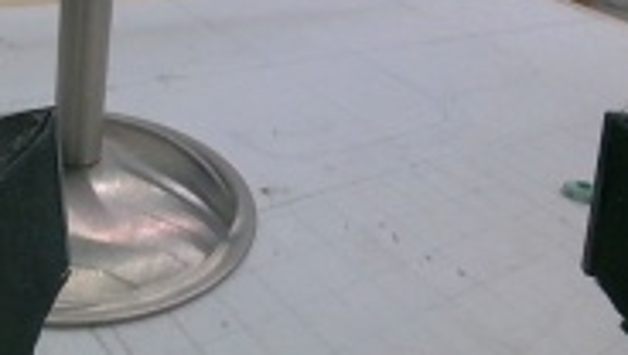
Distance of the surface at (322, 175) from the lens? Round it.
35 centimetres
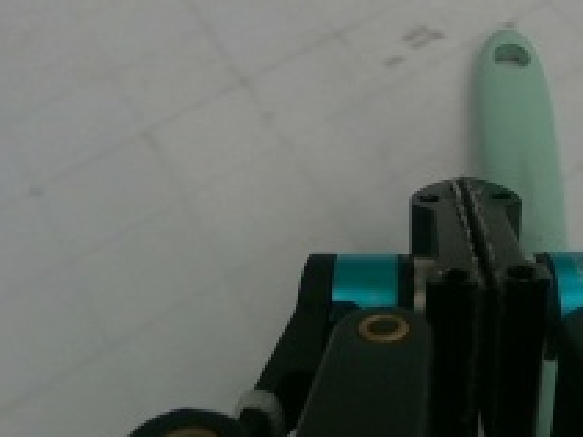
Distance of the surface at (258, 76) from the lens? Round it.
14 centimetres
